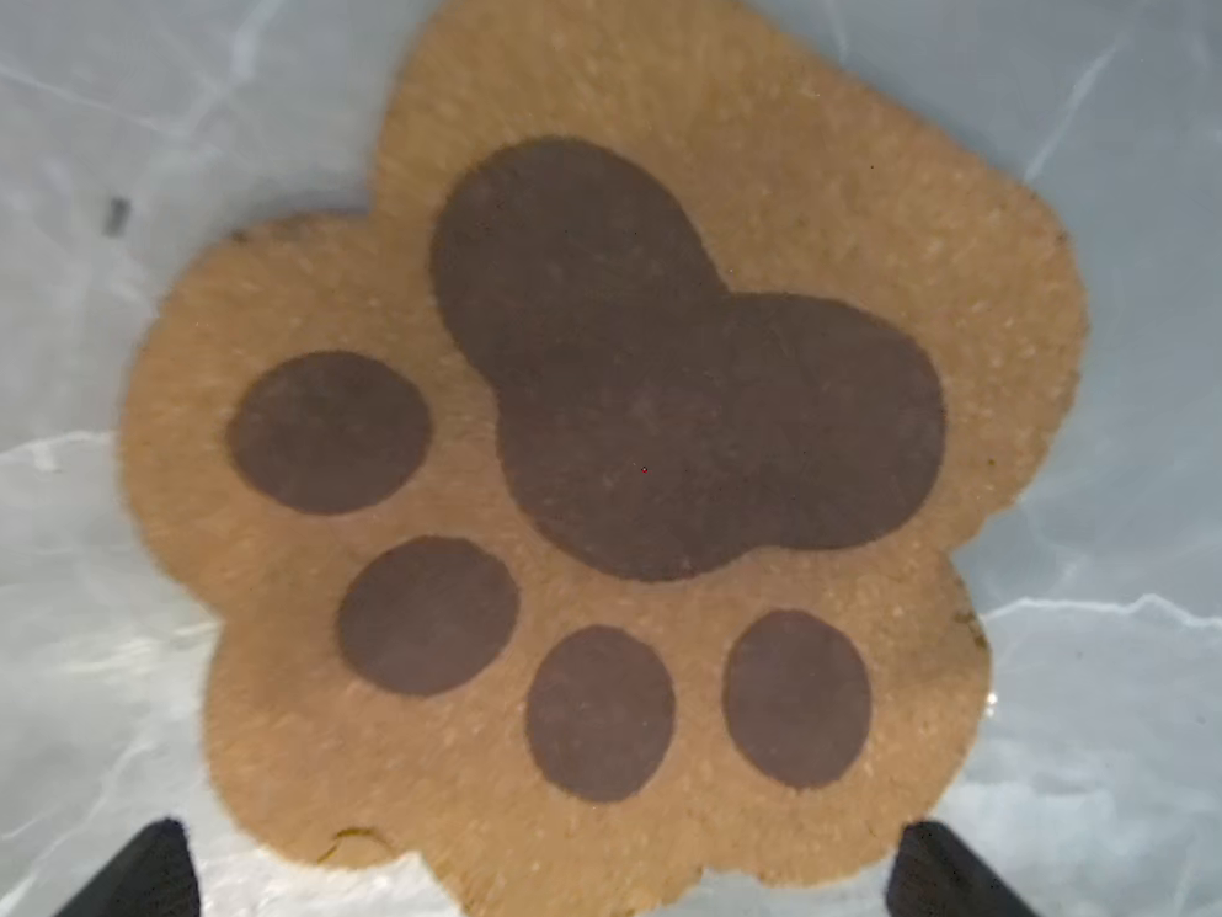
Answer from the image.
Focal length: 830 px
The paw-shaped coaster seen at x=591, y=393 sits 10.3 centimetres from the camera.
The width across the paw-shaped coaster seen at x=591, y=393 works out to 11.4 centimetres.
